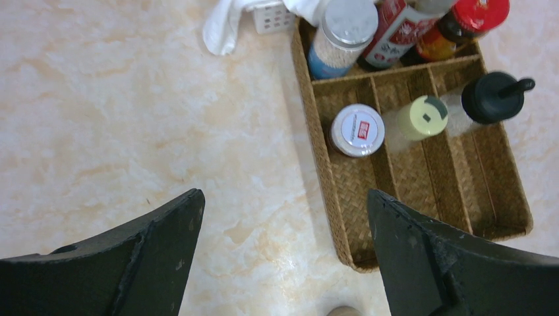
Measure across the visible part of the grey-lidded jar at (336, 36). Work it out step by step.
True size ~ 5.6 cm
Endpoints: (317, 29), (364, 47)
Size in pixels = sqrt((364 - 317)**2 + (47 - 29)**2) = 50 px
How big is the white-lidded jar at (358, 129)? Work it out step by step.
True size ~ 6.4 cm
Endpoints: (346, 155), (370, 107)
Size in pixels = sqrt((370 - 346)**2 + (155 - 107)**2) = 54 px
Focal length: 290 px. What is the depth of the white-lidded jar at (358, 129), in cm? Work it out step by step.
Distance = focal length * true size / size in pixels = 290 * 6.4 / 54 = 34.4 cm
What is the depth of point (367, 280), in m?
0.41
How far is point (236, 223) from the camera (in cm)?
40.7
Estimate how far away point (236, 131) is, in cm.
42.2
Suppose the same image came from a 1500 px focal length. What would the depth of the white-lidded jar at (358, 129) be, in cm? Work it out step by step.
Distance = focal length * true size / size in pixels = 1500 * 6.4 / 54 = 177.8 cm
